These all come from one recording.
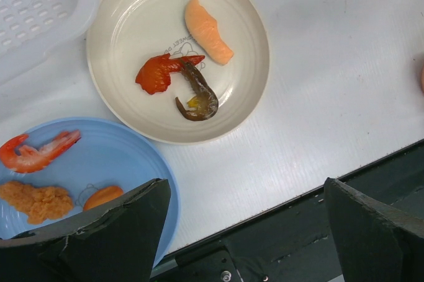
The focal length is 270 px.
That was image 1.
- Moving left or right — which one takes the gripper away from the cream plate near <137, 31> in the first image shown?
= right
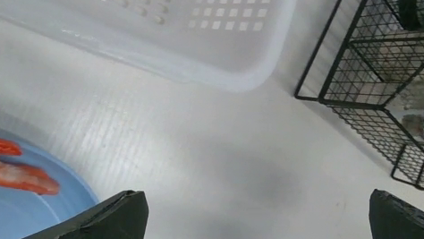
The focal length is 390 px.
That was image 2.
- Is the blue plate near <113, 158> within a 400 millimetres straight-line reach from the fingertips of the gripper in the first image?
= Yes.
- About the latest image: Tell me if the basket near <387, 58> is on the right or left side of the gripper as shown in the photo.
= right
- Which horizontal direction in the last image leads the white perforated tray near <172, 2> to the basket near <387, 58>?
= right
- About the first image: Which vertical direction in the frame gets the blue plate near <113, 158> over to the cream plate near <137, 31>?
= up
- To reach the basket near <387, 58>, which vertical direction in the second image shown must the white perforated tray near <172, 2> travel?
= down
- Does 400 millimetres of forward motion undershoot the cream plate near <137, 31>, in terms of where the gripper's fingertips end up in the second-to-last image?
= No.
